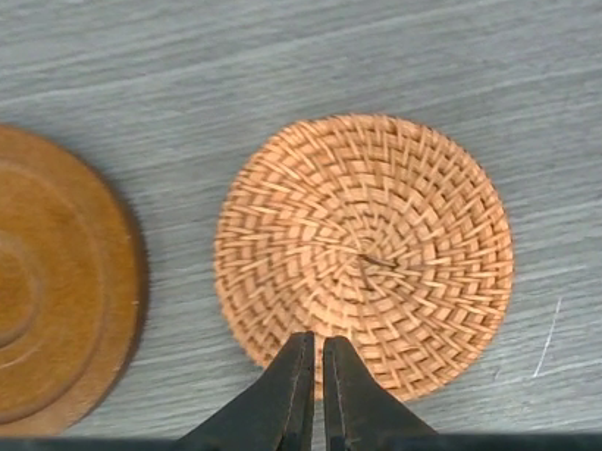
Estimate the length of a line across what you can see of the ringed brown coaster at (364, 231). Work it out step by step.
True size ≈ 9.7 cm
Opposite edges: (222, 215), (510, 285)
Apparent size = √((510 - 222)² + (285 - 215)²) = 296 px
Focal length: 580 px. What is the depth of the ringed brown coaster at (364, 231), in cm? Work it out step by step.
Depth = focal length · true size / apparent size = 580 · 9.7 / 296 = 19.0 cm
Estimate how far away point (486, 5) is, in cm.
19.5
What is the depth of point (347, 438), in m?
0.08
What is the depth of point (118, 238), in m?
0.19
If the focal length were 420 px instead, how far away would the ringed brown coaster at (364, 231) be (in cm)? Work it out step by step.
Depth = focal length · true size / apparent size = 420 · 9.7 / 296 = 13.8 cm
